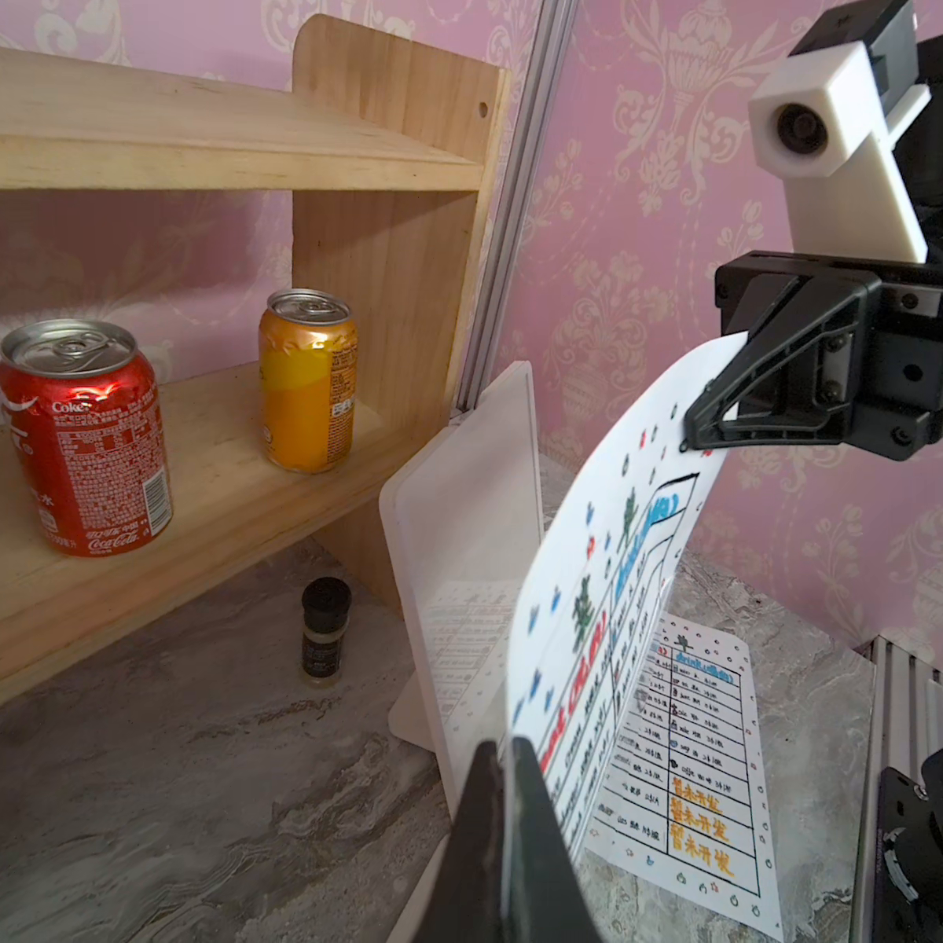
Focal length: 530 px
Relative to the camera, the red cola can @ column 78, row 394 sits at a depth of two hundred forty-eight millimetres.
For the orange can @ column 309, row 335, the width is sixty-one millimetres.
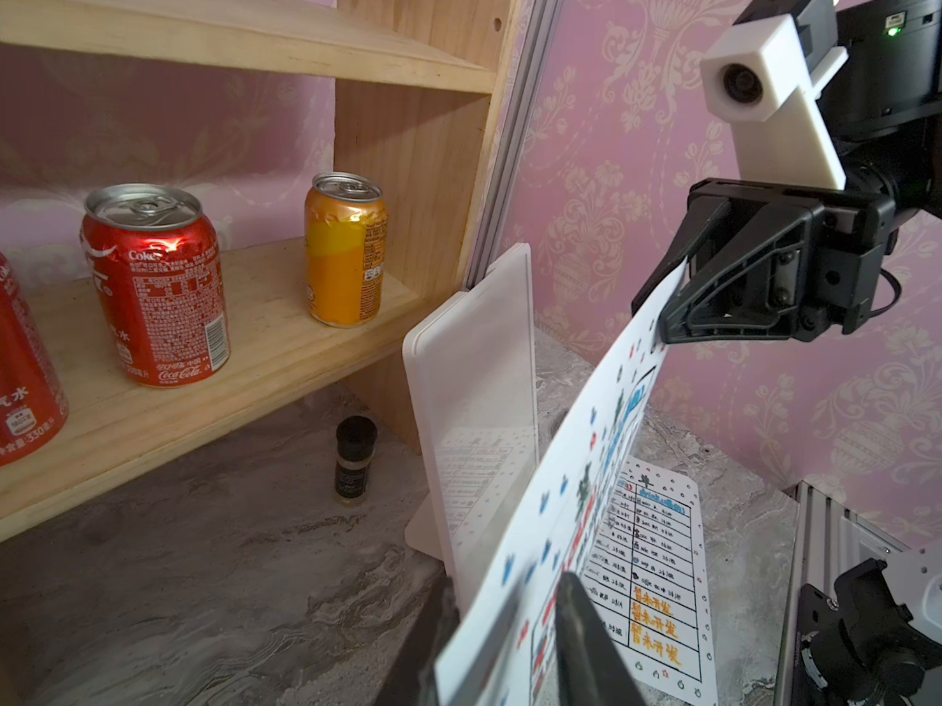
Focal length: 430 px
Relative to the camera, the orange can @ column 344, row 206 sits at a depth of three hundred twenty-nine millimetres.
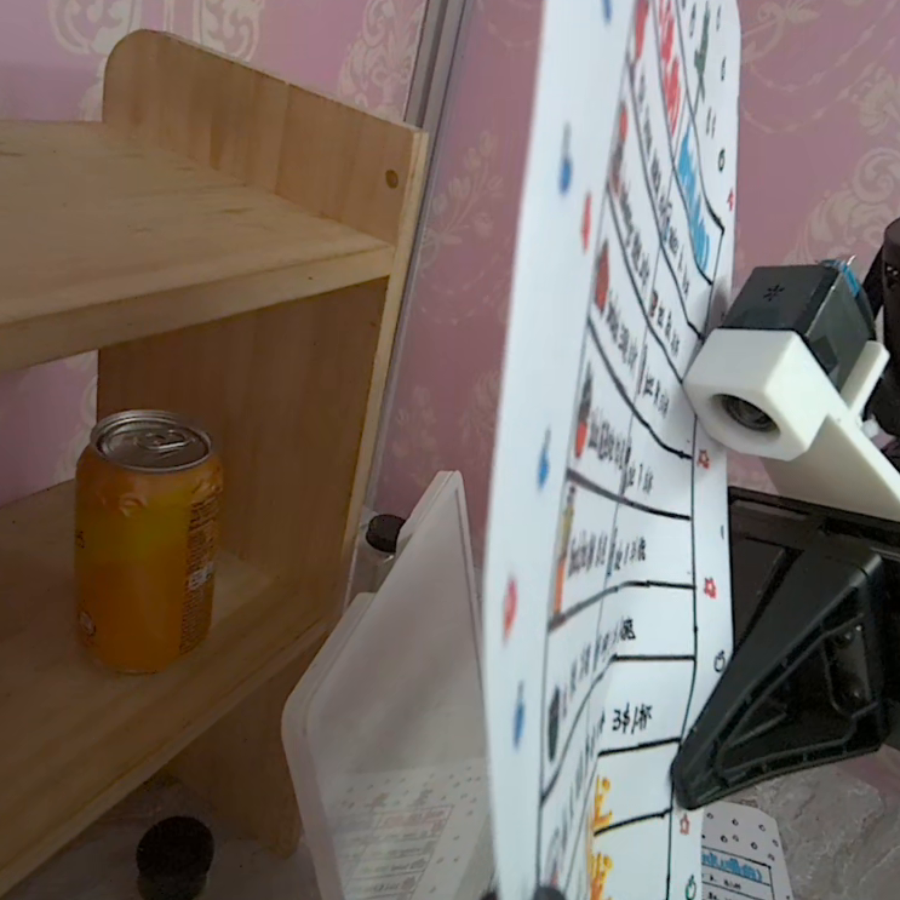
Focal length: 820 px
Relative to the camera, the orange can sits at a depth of three hundred sixty-seven millimetres.
